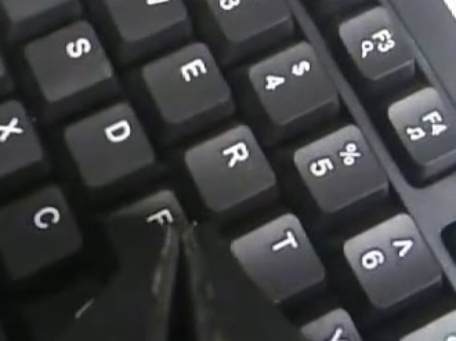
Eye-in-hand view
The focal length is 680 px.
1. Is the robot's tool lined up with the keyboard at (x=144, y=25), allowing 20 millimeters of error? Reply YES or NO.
NO
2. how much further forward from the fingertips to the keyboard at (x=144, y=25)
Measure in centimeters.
Around 3.5 centimeters to go.
